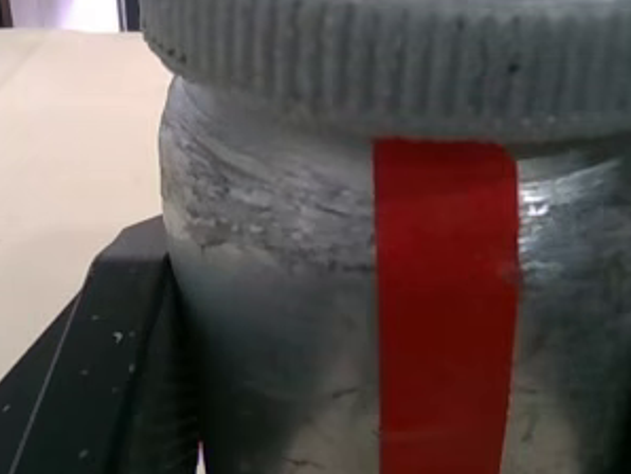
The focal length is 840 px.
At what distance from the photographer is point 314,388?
67 mm

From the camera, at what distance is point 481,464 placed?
68 millimetres

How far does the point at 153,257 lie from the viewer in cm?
7.8

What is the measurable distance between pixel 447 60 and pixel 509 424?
0.098 ft

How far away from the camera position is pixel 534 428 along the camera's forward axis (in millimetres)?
68

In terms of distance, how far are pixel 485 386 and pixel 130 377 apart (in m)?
0.027

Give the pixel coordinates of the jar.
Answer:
(394, 392)

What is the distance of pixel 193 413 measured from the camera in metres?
0.080

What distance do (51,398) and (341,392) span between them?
0.073 feet

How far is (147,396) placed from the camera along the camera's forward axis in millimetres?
67

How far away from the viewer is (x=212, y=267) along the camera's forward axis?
69mm

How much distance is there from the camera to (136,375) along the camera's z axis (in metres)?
0.066

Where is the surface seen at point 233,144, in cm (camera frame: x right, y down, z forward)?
(-0.6, -0.7, 6.3)

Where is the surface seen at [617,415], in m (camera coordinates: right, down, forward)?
(0.026, 0.015, 0.073)

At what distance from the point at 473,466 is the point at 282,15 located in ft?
0.127
